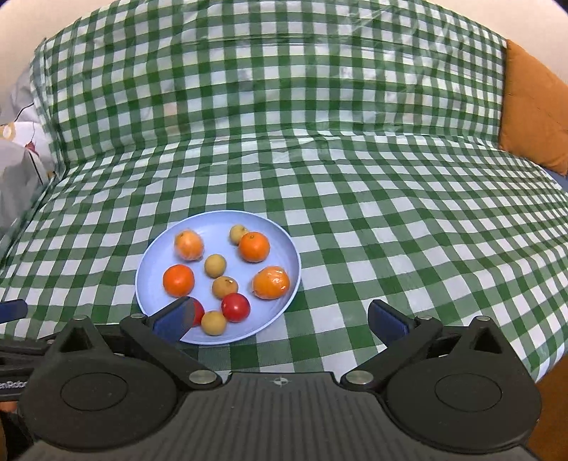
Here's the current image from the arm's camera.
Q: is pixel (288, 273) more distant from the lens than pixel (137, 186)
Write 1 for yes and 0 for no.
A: 0
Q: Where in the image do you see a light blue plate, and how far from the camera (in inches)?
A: (280, 241), 13.5 inches
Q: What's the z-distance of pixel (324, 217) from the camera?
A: About 16.2 inches.
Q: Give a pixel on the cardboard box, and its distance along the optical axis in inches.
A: No cardboard box in view.
